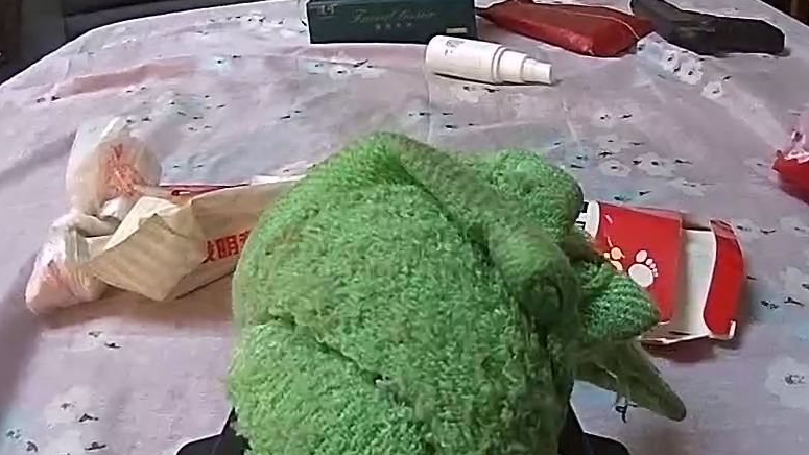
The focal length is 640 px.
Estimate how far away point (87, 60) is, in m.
0.621
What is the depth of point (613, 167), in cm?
33.2
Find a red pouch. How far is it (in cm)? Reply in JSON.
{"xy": [590, 30], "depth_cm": 51.0}
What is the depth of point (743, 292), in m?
0.234
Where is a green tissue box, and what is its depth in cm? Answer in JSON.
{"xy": [386, 6], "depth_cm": 52.2}
